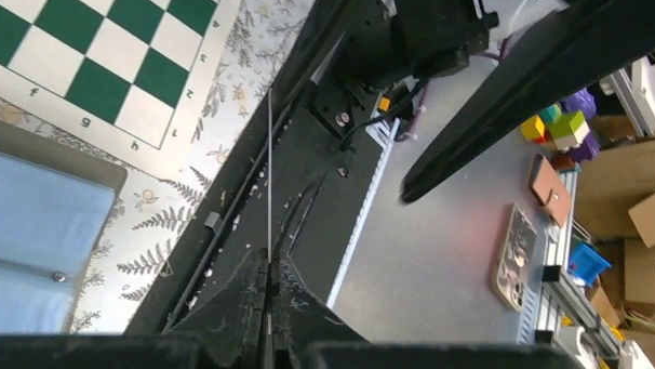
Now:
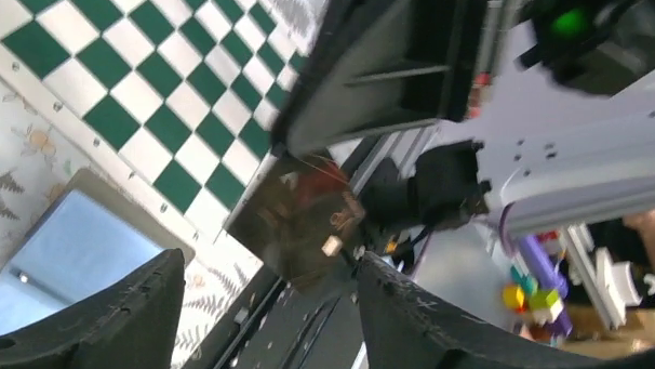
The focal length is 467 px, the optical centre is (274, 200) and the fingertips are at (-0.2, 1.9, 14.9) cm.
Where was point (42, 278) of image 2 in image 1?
out of view
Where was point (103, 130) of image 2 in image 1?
out of view
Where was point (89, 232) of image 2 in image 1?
out of view
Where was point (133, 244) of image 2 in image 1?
[38, 182]
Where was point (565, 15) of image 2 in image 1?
out of view
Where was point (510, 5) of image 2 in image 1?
out of view
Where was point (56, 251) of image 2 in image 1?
out of view
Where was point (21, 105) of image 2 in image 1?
out of view
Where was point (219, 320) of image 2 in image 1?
[185, 231]
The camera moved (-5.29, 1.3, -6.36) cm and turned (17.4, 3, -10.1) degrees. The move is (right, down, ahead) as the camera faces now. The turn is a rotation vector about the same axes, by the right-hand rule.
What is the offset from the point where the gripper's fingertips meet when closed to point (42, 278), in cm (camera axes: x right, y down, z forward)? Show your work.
Match in image 1: out of view, so can't triangulate
Depth ≈ 29.0 cm
Right of the camera = (x - centre x) · depth / focal length = (42 - 274) · 29.0 / 467 = -14.4 cm
Down from the camera = (y - centre y) · depth / focal length = (278 - 200) · 29.0 / 467 = 4.8 cm
Offset = (right, down, depth) - fingertips = (-14.4, 4.8, 29.0) - (-0.2, 1.9, 14.9) = (-14.2, 2.9, 14.1) cm
Is that point where the fingertips would close? no
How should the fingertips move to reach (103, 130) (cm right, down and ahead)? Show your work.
Match in image 1: out of view, so can't triangulate
Depth ≈ 36.2 cm
Right of the camera ≈ -13.4 cm
Down from the camera ≈ -5.5 cm
Offset = (right, down, depth) - fingertips = (-13.4, -5.5, 36.2) - (-0.2, 1.9, 14.9) = (-13.2, -7.4, 21.3) cm
Is that point where the fingertips would close? no
